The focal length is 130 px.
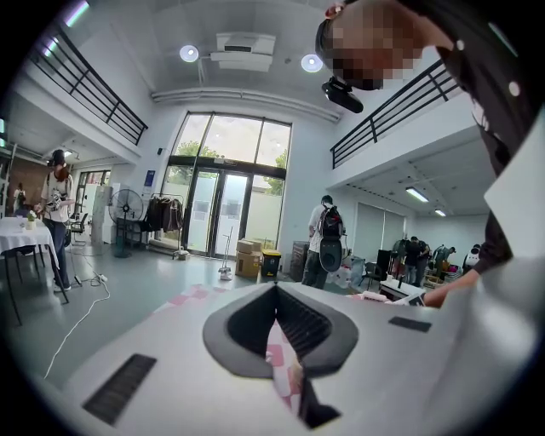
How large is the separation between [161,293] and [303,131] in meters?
4.895

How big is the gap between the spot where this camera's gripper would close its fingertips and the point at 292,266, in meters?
2.886

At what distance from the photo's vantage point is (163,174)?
2943 mm

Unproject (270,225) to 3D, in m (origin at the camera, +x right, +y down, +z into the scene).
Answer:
(-0.051, 0.161, 3.443)

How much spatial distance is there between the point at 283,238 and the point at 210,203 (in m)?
2.137

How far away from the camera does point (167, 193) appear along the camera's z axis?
307.2cm

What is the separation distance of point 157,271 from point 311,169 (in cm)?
427.9

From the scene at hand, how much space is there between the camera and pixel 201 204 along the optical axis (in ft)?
10.464

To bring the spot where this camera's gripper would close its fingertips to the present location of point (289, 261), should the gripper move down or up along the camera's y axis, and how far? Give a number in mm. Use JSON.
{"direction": "down", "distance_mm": 986}

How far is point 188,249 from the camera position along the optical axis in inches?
122.67

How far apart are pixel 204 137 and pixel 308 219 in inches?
151.89

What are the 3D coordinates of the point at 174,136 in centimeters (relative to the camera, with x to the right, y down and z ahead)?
(-297.3, -251.2, 292.3)

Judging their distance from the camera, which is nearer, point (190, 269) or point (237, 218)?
point (190, 269)

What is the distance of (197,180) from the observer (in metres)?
3.180

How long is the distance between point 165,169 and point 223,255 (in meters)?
3.052

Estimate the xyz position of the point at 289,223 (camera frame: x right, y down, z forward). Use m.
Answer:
(0.454, 0.109, 3.265)

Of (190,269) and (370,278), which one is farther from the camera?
(370,278)

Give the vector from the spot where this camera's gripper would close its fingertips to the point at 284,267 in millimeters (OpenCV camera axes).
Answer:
(304, 1153, 2949)

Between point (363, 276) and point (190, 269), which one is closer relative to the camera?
point (190, 269)

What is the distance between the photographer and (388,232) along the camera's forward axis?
12.772 ft

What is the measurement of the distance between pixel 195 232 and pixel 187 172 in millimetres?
1720

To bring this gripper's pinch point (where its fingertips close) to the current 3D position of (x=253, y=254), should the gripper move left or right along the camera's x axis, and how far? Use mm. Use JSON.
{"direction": "left", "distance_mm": 403}

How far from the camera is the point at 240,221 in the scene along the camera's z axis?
3.332m

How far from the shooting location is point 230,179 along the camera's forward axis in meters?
3.324

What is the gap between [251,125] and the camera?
3.442 m
